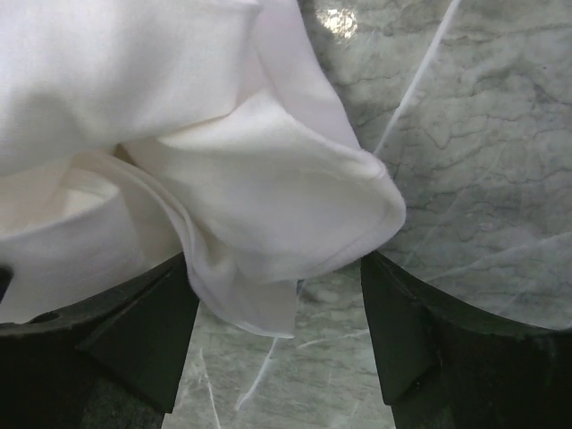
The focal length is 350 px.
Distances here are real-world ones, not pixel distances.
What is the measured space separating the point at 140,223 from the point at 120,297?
45mm

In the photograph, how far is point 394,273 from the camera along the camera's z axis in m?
0.11

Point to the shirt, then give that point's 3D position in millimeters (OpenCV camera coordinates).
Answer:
[259, 197], at (-11, -5, 117)

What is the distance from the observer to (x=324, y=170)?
0.11m

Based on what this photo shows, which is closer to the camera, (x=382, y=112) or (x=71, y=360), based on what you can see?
(x=71, y=360)

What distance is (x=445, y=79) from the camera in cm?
11.6

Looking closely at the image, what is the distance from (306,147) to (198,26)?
0.134 feet

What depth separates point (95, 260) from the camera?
122 mm

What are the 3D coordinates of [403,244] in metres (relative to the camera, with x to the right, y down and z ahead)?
(0.045, 0.013, 0.143)

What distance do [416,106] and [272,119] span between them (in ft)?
0.19

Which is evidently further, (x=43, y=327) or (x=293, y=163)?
(x=293, y=163)

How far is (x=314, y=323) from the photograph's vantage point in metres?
0.17

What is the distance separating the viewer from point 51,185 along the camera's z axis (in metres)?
0.11

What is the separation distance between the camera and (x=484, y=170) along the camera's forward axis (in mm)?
123

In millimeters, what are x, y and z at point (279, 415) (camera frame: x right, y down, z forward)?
(-8, 121, 209)

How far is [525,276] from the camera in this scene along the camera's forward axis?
0.13 m

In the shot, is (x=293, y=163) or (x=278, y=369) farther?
(x=278, y=369)
